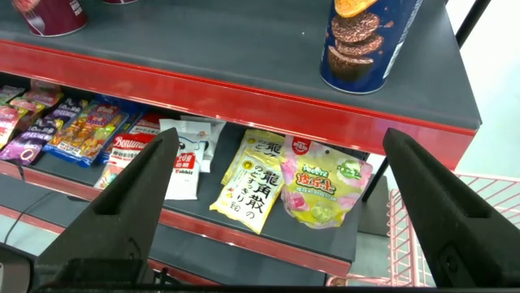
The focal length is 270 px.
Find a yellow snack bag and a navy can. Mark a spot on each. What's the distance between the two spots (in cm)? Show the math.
Yellow snack bag: at (248, 196), depth ≈ 65.4 cm
Navy can: at (369, 23), depth ≈ 20.7 cm
Offset across the image ≈ 24.8 cm
Depth offset = 65.4 - 20.7 = 44.7 cm
Total distance = √(offset across the image² + depth offset²) = √(24.8² + 44.7²) = 51.1 cm
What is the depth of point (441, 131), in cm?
25.6
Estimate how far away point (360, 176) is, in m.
0.498
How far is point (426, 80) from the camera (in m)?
0.276
